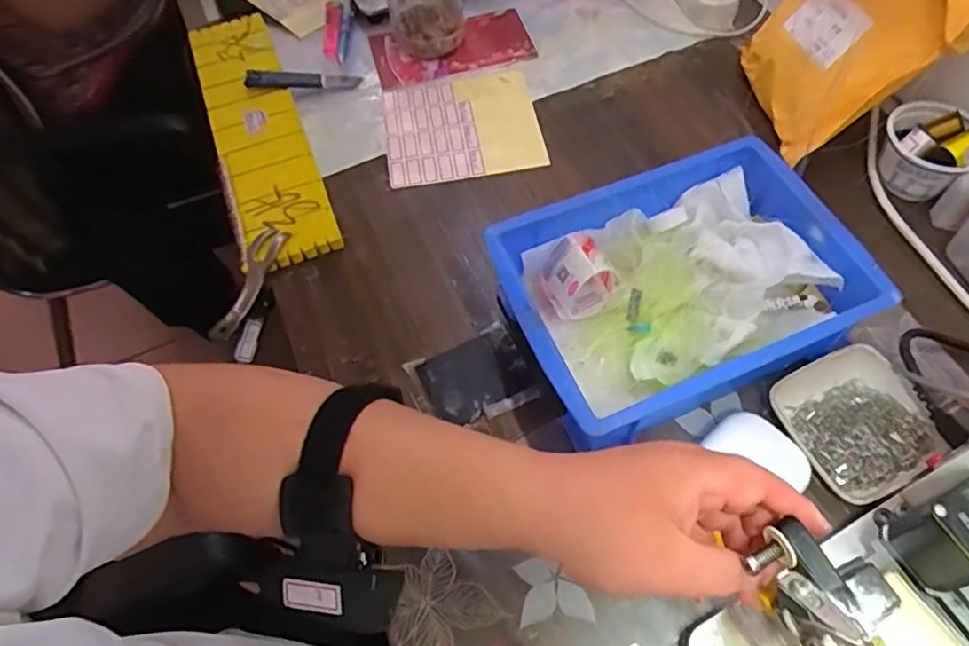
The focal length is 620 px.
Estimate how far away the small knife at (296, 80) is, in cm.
63.4
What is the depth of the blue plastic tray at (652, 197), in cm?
46.7
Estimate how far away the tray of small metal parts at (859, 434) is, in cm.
43.4
